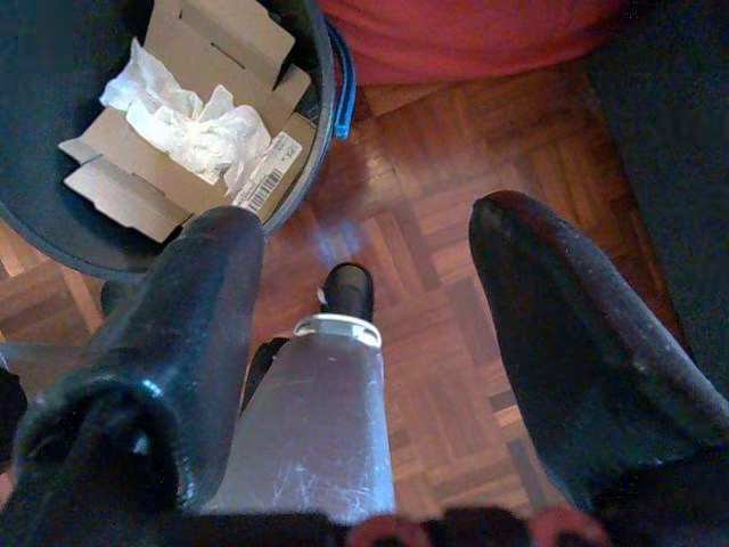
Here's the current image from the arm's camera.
From the viewpoint of this photo, the point at (107, 152) is 46 centimeters away.
In the real scene, the point at (29, 187) and the point at (210, 196) are separated by 16 centimeters, point to point.
The distance between the lens and the point at (599, 451) is 6 centimeters.
In camera coordinates, the point at (210, 196) has a depth of 49 centimeters.
The actual distance between the point at (107, 152) and the point at (599, 451) is close to 51 centimeters.
